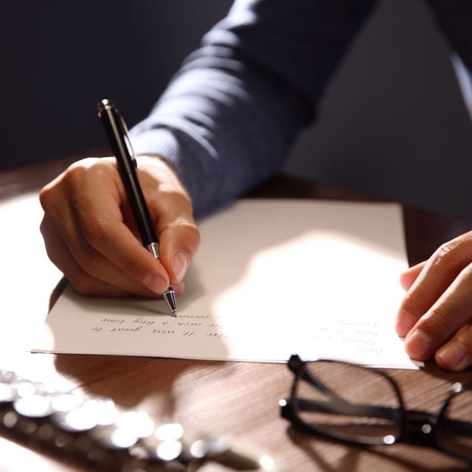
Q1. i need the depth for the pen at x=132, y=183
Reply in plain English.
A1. 0.647m, roughly.

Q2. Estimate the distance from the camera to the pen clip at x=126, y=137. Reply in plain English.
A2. Roughly 0.666m from the viewpoint.

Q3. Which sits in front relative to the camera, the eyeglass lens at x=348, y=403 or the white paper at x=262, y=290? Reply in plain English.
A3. Closer: the eyeglass lens

